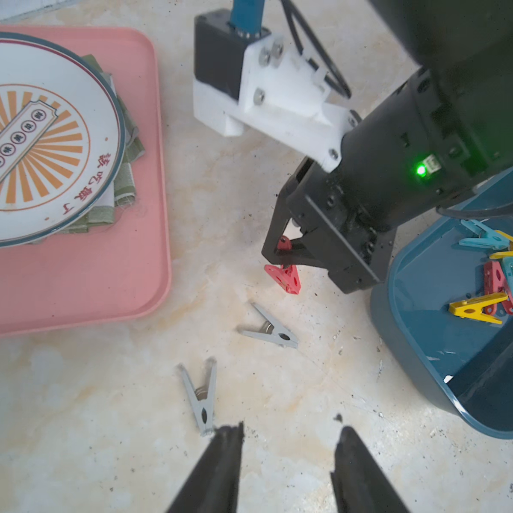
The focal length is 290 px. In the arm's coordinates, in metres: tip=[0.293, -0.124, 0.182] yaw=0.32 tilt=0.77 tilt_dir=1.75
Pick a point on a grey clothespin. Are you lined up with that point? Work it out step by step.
Grey clothespin: at (201, 396)
Spot straight below the gripper: (251, 389)
Gap right in the image ≈ -0.044 m
Gap up in the image ≈ -0.005 m
Image right, in the arm's axes = (cos(yaw), sin(yaw)) = (cos(0.32), sin(0.32)) = (0.949, 0.315)
Image up, in the arm's axes = (-sin(yaw), cos(yaw)) = (-0.315, 0.949)
Move = gap right × image right + gap up × image up = -0.044 × (0.949, 0.315) + (-0.005) × (-0.315, 0.949) = (-0.040, -0.019) m
Goal = tip + move = (0.293, -0.124) + (-0.040, -0.019) = (0.253, -0.143) m
Length of the move = √((-0.040)² + (-0.019)²) = 0.044 m
Lined up (within 0.02 m)? 0.044 ≥ 0.02, so no
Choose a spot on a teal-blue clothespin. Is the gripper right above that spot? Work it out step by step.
Teal-blue clothespin: at (488, 239)
Spot straight below the gripper: (251, 389)
Gap right in the image ≈ 0.255 m
Gap up in the image ≈ 0.141 m
Image right, in the arm's axes = (cos(yaw), sin(yaw)) = (cos(0.32), sin(0.32)) = (0.949, 0.315)
Image up, in the arm's axes = (-sin(yaw), cos(yaw)) = (-0.315, 0.949)
Move = gap right × image right + gap up × image up = 0.255 × (0.949, 0.315) + 0.141 × (-0.315, 0.949) = (0.198, 0.214) m
Goal = tip + move = (0.293, -0.124) + (0.198, 0.214) = (0.491, 0.090) m
Length of the move = √(0.198² + 0.214²) = 0.292 m
Lined up (within 0.02 m)? 0.292 ≥ 0.02, so no
